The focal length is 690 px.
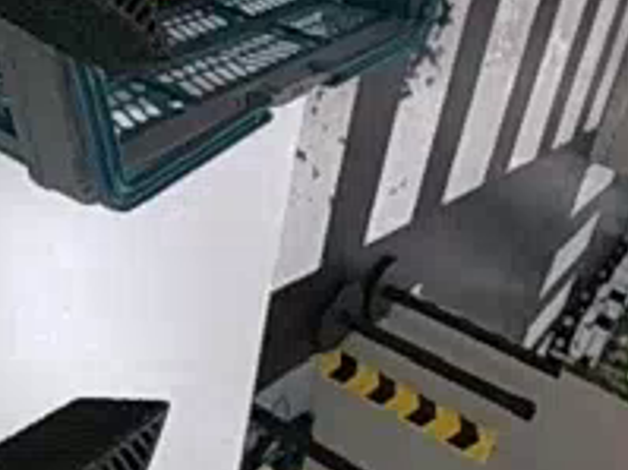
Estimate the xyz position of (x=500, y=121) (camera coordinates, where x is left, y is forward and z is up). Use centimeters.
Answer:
(-101.7, 362.8, 62.1)

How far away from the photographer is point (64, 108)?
0.288 m

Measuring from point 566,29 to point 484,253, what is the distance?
150.6 cm

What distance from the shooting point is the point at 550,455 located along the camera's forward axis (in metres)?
2.619

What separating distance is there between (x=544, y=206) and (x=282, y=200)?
5115 millimetres

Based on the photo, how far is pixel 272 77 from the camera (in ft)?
1.318

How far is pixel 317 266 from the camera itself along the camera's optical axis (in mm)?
2560

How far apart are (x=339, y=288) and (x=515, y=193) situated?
7.133 feet

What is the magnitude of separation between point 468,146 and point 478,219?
2.406ft

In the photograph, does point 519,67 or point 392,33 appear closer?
point 392,33

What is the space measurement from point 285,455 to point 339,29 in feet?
8.550

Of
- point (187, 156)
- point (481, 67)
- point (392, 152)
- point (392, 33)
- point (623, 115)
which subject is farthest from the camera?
point (623, 115)

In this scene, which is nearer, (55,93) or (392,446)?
(55,93)

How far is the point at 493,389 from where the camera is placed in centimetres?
247.6

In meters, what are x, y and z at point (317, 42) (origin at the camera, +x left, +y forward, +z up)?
(-0.003, 0.453, 0.127)

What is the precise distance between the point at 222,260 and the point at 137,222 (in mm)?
129

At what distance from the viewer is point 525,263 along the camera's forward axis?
224.13 inches

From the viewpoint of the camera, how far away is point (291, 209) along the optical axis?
7.354ft

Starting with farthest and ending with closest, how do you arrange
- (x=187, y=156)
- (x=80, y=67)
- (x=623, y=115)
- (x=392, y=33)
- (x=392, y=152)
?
(x=623, y=115) > (x=392, y=152) > (x=392, y=33) > (x=187, y=156) > (x=80, y=67)

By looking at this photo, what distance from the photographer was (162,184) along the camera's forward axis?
32.3 centimetres

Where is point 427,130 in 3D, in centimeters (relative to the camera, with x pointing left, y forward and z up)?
(-49.0, 288.5, 44.5)

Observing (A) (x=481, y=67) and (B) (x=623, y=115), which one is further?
(B) (x=623, y=115)

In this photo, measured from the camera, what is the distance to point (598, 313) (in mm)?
9456
